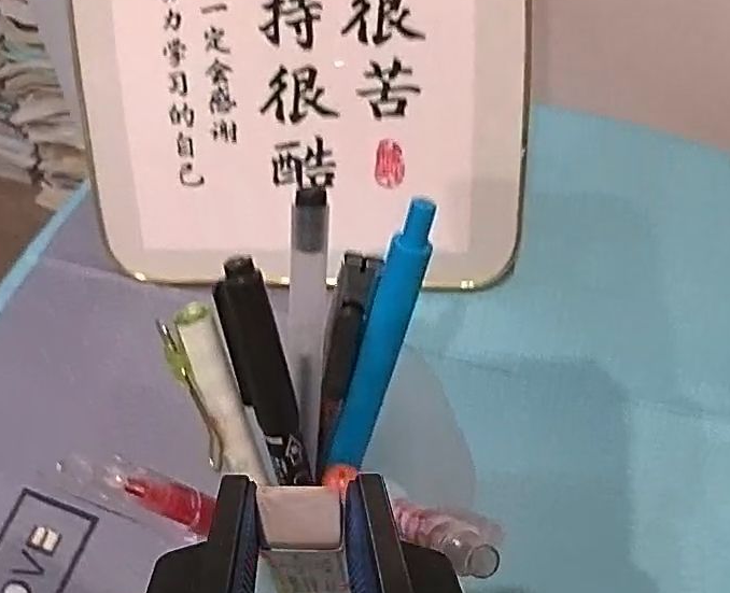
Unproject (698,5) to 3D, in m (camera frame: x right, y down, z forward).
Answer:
(0.272, -0.233, 0.448)

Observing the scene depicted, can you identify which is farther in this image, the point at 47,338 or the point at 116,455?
the point at 47,338

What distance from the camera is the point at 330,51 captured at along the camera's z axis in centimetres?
25.1

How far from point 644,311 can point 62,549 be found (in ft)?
0.892

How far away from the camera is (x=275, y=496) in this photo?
12.1cm

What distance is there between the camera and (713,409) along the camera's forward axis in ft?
0.845

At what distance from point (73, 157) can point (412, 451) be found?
932 mm

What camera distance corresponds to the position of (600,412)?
0.853ft

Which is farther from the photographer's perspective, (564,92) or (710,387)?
(564,92)

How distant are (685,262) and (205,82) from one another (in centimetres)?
24.2

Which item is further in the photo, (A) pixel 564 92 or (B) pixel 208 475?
(A) pixel 564 92

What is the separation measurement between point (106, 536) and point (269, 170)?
16.5 centimetres

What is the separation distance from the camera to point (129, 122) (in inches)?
10.59

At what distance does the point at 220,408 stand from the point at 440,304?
0.154m

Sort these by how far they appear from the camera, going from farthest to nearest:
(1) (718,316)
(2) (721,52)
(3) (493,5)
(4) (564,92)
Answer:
(4) (564,92), (2) (721,52), (1) (718,316), (3) (493,5)

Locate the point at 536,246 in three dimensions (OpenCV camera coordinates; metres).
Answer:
(0.083, -0.024, 0.314)

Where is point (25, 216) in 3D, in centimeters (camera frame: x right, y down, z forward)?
(-61.1, -15.0, 108.4)

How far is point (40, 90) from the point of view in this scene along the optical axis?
0.907 metres

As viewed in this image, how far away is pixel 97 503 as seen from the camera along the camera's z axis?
0.241 m

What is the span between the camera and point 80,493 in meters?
0.243

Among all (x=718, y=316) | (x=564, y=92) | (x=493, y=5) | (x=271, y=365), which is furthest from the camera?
(x=564, y=92)

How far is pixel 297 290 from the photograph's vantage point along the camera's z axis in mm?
162

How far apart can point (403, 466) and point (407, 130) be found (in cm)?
13.4
